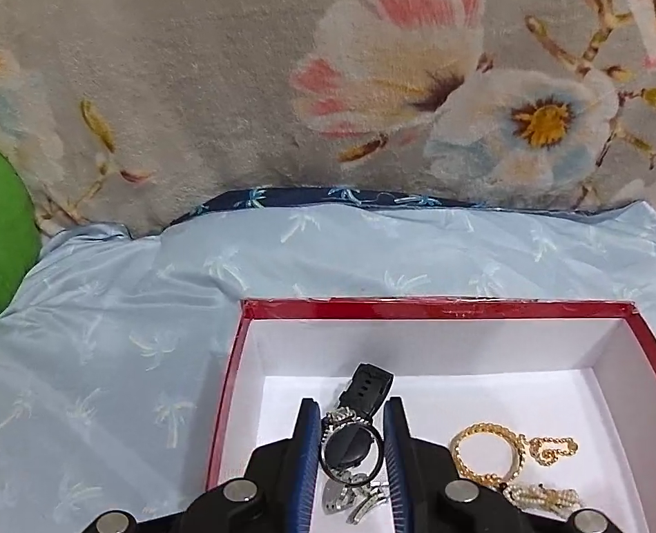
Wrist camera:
What is the distance between the camera and the spot at pixel (116,460)? No need to be exact.

287 millimetres.

Could you tell me how far apart the spot at pixel (116,460) and the spot at pixel (608,502) really are? No need to be exact.

400 millimetres.

please estimate depth for the spot at pixel (108,105)
No need to be exact.

379 millimetres.

